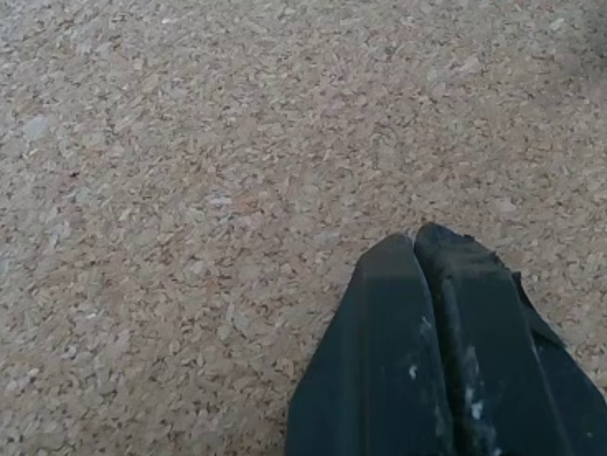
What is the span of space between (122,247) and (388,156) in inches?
1.91

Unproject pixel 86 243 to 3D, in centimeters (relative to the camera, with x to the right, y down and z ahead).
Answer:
(-3.5, 0.2, 11.1)

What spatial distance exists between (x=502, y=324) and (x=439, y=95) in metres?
0.068

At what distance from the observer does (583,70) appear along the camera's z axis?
130mm

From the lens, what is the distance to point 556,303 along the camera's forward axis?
0.101 meters

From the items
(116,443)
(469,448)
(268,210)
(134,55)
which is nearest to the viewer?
(469,448)

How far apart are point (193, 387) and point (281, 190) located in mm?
37

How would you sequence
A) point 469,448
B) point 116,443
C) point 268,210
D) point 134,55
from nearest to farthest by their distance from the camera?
point 469,448
point 116,443
point 268,210
point 134,55

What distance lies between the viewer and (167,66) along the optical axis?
0.134 meters

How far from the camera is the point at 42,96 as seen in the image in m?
0.130

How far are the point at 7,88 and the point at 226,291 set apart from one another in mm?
65

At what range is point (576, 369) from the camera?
70mm

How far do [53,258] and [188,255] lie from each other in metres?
0.022

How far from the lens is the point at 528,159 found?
0.384 feet

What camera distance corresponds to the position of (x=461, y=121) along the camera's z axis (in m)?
0.123

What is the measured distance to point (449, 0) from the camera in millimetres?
144

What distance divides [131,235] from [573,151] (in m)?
0.081

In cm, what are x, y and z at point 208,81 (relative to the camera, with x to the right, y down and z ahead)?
(-1.9, -2.9, 13.1)

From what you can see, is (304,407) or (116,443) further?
(116,443)

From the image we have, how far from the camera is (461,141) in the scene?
0.120 m

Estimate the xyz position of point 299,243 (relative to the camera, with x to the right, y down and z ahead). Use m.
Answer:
(0.000, 0.003, 0.109)

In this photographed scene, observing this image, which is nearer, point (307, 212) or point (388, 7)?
point (307, 212)

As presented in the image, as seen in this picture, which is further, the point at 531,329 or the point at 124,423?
the point at 124,423
